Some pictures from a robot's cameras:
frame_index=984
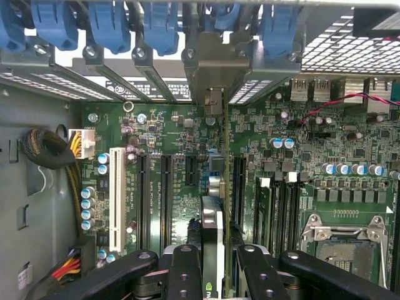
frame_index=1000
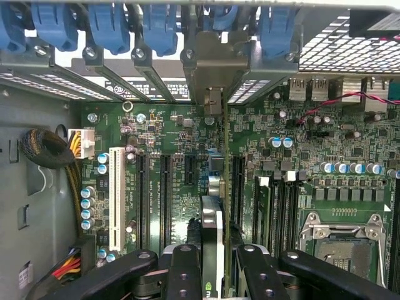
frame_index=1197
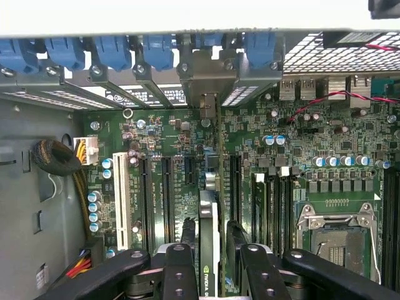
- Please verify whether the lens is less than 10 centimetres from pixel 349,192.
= No
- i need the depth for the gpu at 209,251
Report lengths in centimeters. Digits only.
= 14.7
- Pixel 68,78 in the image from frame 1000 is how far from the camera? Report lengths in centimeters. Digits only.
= 12.5
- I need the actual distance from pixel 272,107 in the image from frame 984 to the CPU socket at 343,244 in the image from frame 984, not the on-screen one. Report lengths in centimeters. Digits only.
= 13.5
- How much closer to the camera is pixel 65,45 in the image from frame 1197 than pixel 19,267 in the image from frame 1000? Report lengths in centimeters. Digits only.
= 5.5
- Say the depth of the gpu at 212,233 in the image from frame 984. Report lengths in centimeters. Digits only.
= 12.8
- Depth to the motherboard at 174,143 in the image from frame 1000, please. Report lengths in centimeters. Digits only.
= 21.0
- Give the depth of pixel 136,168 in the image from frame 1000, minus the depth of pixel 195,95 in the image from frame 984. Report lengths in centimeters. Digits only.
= 4.6
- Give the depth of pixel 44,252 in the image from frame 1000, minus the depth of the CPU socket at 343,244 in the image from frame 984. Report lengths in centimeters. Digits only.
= -3.7
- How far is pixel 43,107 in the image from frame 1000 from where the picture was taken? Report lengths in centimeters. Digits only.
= 17.0
